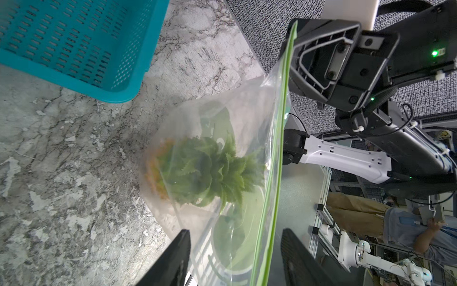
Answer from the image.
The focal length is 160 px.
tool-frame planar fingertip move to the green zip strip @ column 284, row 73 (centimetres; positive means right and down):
(+3.6, -8.0)
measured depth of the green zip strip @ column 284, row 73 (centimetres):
11.2
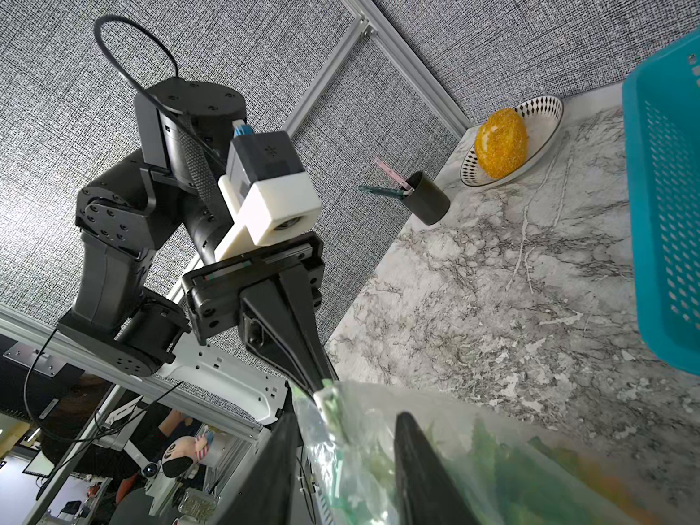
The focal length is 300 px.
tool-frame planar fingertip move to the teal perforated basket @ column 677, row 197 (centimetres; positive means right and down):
(+31.9, -1.0)
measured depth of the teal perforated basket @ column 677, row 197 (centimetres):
29.0
